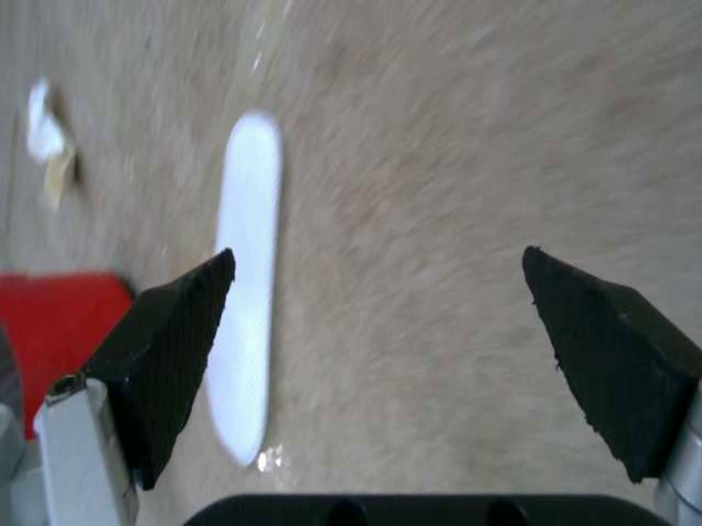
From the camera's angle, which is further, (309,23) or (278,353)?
(278,353)

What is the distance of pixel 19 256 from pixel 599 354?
123.6 cm

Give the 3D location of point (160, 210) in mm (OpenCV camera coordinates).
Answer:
(-256, -52, 467)

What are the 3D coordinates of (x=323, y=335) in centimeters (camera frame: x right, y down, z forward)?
(-2.6, 4.8, 31.4)

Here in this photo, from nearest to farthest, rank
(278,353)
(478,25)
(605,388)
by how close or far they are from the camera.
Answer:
(605,388) → (478,25) → (278,353)

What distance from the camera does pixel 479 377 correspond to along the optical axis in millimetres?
236

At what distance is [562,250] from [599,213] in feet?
0.075

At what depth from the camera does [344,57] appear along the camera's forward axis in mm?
280

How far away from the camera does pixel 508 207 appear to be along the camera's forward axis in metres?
0.218

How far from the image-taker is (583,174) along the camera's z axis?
195 mm

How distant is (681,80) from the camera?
0.556ft

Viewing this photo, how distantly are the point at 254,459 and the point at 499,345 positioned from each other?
0.276 meters

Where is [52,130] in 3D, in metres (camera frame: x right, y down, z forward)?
(-0.522, -0.172, 0.609)

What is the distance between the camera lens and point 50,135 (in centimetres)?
60.9

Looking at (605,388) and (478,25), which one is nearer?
(605,388)

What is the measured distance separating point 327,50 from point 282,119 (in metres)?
0.064

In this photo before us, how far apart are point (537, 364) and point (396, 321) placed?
0.319 feet

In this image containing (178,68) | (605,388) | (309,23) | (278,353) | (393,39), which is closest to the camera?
(605,388)

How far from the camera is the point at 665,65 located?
6.79 inches

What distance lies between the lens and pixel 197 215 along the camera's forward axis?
0.415m

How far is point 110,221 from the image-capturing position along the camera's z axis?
22.21 inches

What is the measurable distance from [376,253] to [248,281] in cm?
14.7
